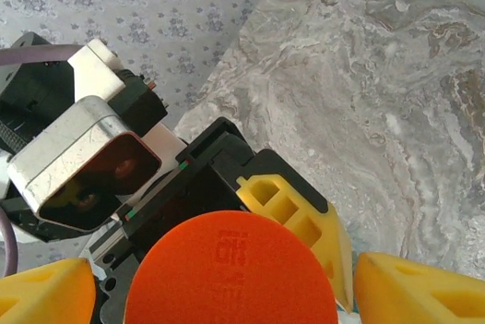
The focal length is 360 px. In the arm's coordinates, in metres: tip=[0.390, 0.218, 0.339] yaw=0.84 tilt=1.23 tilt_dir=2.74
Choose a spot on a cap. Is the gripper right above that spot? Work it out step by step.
Cap: pixel (231, 279)
Going straight down, the gripper lands at: (223, 272)
Gap right in the image ≈ 0.008 m
Gap up in the image ≈ -0.005 m
Image right, in the arm's axes = (cos(yaw), sin(yaw)) = (cos(0.84), sin(0.84)) = (0.667, 0.745)
Image up, in the arm's axes = (-sin(yaw), cos(yaw)) = (-0.745, 0.667)
Move = gap right × image right + gap up × image up = 0.008 × (0.667, 0.745) + (-0.005) × (-0.745, 0.667) = (0.009, 0.003) m
Target = tip + move = (0.390, 0.218) + (0.009, 0.003) = (0.399, 0.221) m
Length of the move = √(0.009² + 0.003²) = 0.009 m
Lined up (within 0.02 m)? 0.009 < 0.02, so yes
